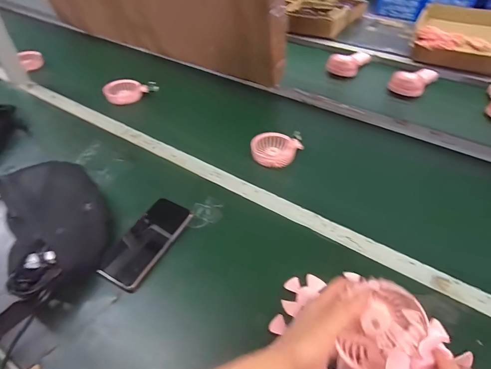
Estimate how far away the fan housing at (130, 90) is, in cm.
87.5
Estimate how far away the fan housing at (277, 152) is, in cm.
70.2
